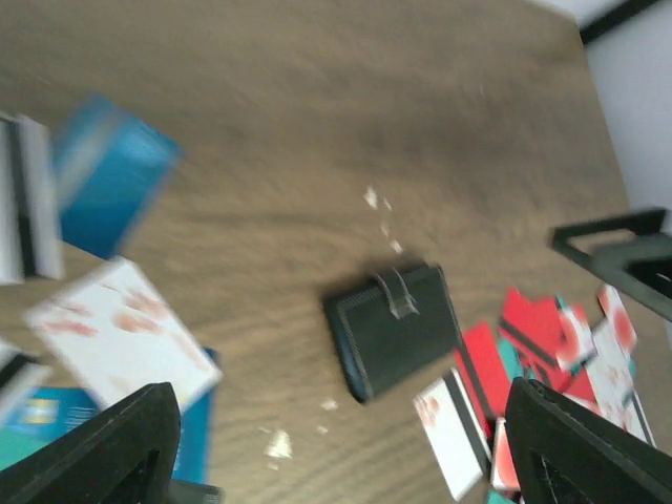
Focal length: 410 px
- To set a sponge in the same half of the image as the white VIP card at (108, 326), should the robot put it in the right or left half?
- left
- Which image direction, right or left, takes a centred tool away from the white VIP card at (108, 326)?
- right
